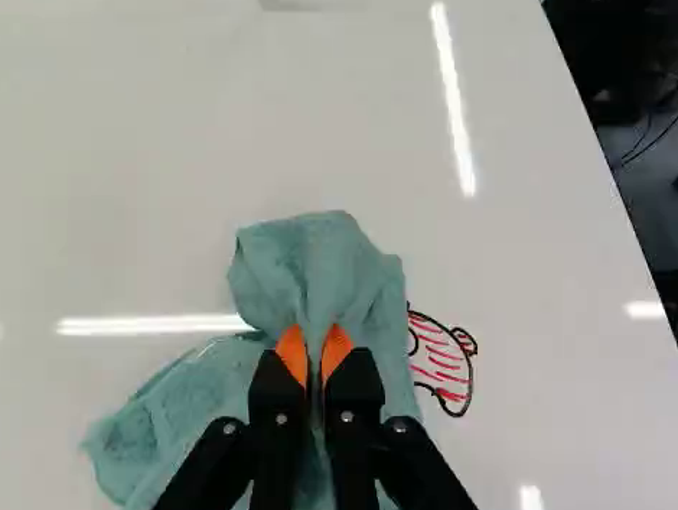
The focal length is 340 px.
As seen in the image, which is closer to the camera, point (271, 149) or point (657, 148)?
point (271, 149)

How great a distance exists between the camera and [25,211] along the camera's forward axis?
0.244m

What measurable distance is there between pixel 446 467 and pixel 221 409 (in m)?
0.123

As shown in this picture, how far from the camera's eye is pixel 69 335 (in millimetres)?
212

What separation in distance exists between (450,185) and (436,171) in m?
0.016

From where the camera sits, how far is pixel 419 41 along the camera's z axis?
0.334 metres

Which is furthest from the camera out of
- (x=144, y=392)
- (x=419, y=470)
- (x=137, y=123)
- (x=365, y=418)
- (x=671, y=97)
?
(x=671, y=97)

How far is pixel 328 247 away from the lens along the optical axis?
0.205 m

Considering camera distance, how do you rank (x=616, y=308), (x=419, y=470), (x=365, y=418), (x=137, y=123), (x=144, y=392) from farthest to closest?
(x=137, y=123) > (x=616, y=308) > (x=144, y=392) > (x=365, y=418) > (x=419, y=470)

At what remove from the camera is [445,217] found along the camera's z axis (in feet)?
0.872

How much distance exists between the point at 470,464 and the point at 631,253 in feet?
0.640

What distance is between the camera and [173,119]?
0.284 metres

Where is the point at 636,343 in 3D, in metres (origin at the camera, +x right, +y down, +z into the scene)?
(0.200, 0.060, 0.240)

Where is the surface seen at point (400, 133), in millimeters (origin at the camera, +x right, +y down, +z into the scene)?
(49, -98, 293)

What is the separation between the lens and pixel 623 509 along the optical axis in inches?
7.86

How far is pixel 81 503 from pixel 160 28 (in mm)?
386

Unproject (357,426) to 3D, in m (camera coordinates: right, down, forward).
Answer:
(0.006, 0.062, 0.120)

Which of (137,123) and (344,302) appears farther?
(137,123)

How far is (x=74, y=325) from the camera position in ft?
0.704

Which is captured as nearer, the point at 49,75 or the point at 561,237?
the point at 561,237

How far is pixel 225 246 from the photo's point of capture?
0.245 m

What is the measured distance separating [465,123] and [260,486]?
29.8 cm

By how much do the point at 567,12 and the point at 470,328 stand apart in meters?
1.238
